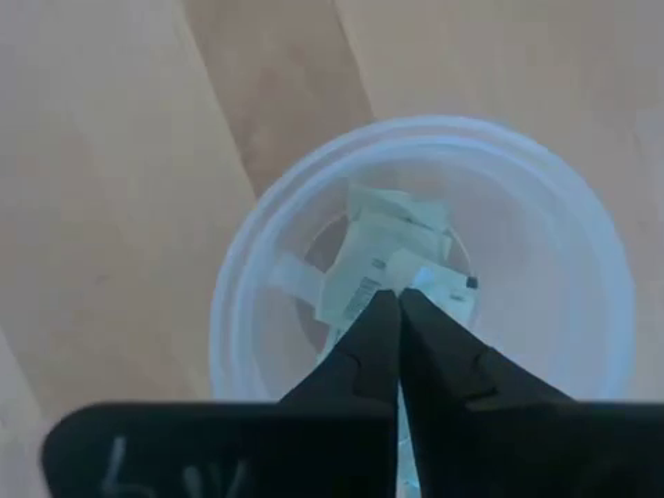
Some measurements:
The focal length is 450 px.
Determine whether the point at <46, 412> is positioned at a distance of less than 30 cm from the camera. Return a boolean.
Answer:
True
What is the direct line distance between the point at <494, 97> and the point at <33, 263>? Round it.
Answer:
Somewhere around 16 cm.
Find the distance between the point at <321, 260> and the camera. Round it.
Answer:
That's 15 cm.
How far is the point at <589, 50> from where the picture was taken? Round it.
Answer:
15 cm, roughly.
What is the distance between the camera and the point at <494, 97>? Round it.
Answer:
Looks like 15 cm.
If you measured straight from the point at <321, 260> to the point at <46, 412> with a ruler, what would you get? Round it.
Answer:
Looks like 10 cm.
